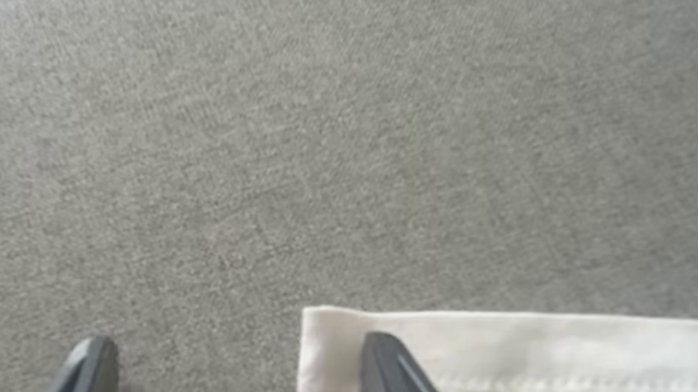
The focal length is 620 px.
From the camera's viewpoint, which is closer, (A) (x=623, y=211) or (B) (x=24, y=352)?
(B) (x=24, y=352)

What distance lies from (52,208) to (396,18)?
0.085m

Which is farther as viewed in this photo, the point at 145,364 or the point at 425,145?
the point at 425,145

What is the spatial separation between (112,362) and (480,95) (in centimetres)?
9.3

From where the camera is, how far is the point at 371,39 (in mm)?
142

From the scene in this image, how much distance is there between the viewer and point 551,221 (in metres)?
0.130

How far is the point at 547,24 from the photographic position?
15.0 centimetres

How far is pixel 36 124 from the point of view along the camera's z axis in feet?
0.394

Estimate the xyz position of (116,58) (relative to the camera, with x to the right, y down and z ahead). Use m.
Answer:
(-0.050, -0.030, 0.130)

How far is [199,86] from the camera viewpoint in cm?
13.0

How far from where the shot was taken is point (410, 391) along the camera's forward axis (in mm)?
89

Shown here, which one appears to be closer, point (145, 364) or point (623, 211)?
point (145, 364)

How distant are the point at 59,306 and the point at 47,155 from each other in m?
0.032

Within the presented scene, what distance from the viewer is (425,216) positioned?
0.415ft

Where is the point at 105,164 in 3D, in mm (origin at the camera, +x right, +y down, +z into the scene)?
(-49, -7, 120)

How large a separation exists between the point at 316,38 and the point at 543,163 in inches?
2.13

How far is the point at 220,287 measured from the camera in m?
0.114

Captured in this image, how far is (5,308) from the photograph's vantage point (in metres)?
0.104

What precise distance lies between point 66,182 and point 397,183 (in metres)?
0.066

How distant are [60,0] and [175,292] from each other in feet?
0.241

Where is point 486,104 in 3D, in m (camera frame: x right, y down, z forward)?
(0.028, -0.019, 0.139)
